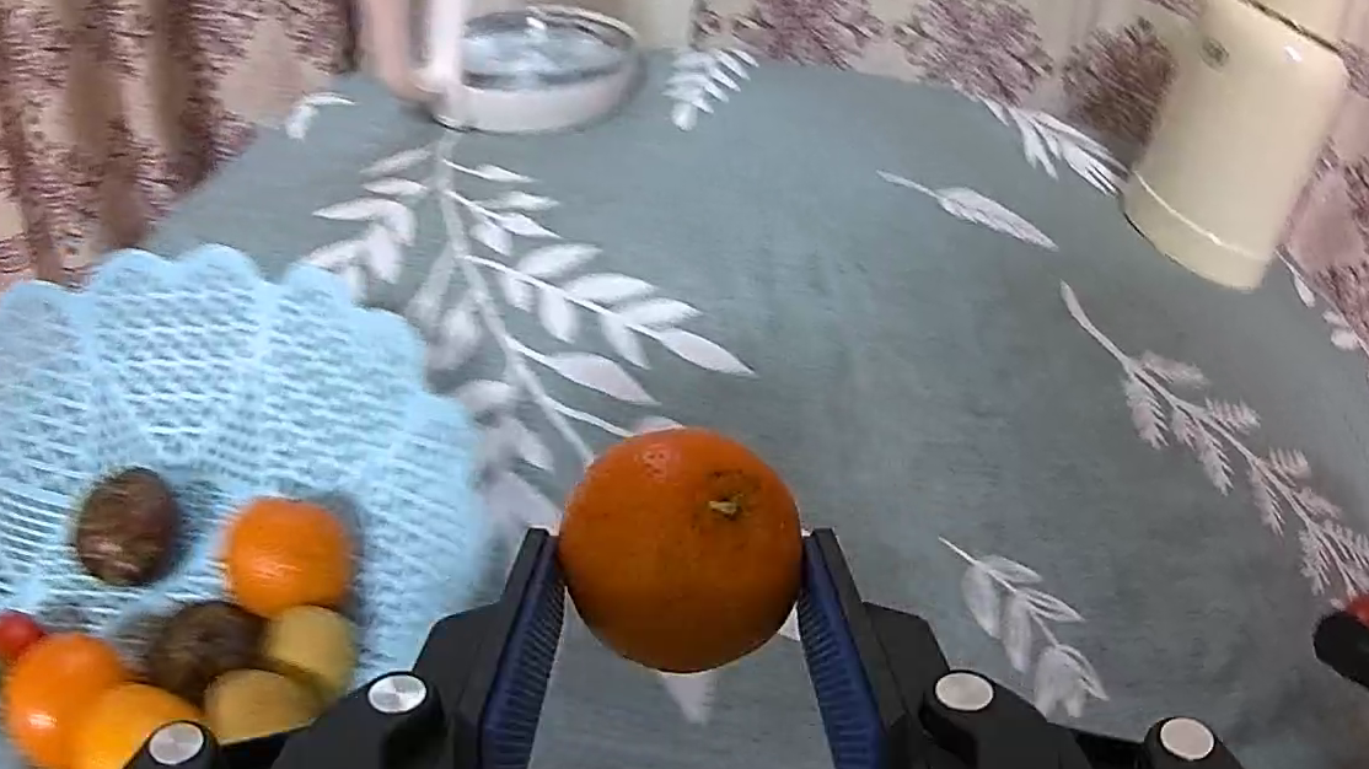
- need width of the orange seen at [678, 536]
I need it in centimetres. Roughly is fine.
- 4 cm.
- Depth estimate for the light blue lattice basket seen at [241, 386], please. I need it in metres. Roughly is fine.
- 0.24 m.
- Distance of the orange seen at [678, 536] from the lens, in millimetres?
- 104 mm.
